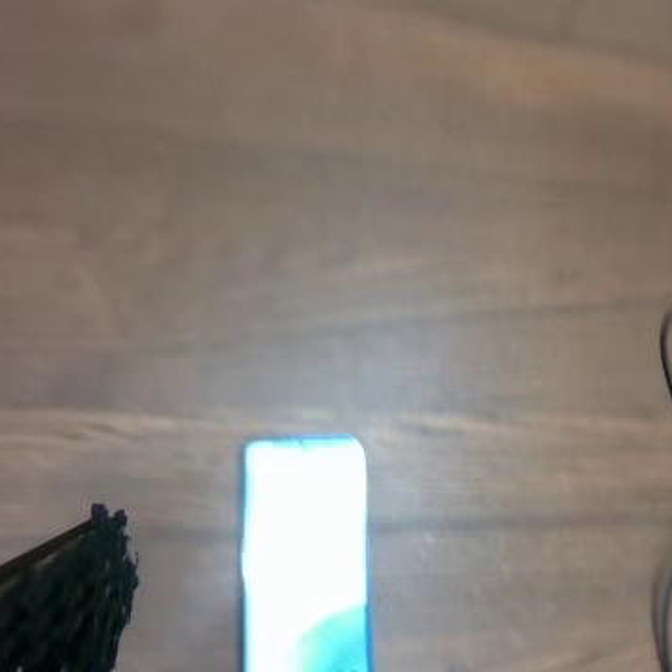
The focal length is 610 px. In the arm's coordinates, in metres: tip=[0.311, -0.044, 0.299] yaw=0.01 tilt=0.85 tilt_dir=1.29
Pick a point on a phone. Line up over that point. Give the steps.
Phone: pixel (303, 549)
Spot straight below the gripper: (265, 551)
Offset right in the picture ~ 0.023 m
Offset up in the picture ~ 0.002 m
Picture right, in the arm's axes = (cos(yaw), sin(yaw)) = (cos(0.01), sin(0.01)) = (1.000, 0.010)
Picture up, in the arm's axes = (-sin(yaw), cos(yaw)) = (-0.010, 1.000)
Move = offset right * picture right + offset up * picture up = 0.023 * (1.000, 0.010) + 0.002 * (-0.010, 1.000) = (0.023, 0.002) m
Target = tip + move = (0.311, -0.044) + (0.023, 0.002) = (0.334, -0.042) m
Distance to move = sqrt(0.023**2 + 0.002**2) = 0.023 m
Lined up already (within 0.02 m)? 0.023 >= 0.02, so no
